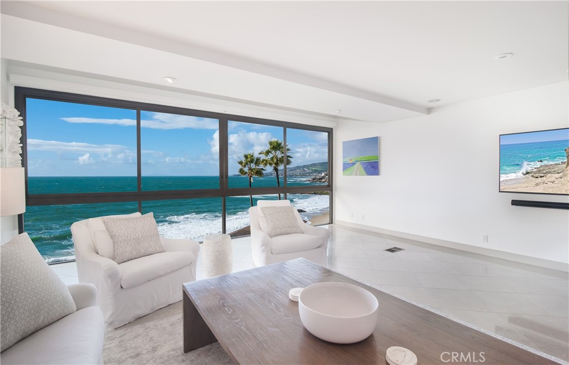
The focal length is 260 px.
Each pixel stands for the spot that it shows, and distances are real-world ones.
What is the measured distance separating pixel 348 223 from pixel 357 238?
3.68 ft

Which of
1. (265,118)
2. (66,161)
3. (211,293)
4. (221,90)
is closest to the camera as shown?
(211,293)

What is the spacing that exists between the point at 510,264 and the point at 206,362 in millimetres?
4035

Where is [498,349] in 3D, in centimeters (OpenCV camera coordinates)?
(85, 66, 103)

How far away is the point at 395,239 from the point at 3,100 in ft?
19.3

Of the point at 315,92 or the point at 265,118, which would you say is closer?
the point at 315,92

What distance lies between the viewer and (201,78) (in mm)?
2898

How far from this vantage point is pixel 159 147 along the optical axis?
8633mm

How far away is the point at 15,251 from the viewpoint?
1278 millimetres

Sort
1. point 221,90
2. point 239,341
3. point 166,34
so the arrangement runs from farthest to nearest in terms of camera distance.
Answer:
point 221,90 > point 166,34 > point 239,341

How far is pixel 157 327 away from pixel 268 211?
5.86 feet

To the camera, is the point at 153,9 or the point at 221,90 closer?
the point at 153,9

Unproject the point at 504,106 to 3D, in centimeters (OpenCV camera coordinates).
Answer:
(316, -109, 371)

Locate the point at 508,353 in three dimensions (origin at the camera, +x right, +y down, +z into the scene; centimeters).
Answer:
(87, 66, 100)

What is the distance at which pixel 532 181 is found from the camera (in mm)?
3377

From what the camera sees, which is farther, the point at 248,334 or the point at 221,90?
the point at 221,90

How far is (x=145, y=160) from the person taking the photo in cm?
832

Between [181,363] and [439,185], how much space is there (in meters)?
4.48

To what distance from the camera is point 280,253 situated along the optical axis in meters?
3.03

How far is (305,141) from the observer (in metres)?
8.83

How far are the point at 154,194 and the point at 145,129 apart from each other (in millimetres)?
5770

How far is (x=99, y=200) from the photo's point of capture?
11.5 ft

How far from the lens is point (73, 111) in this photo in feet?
23.7
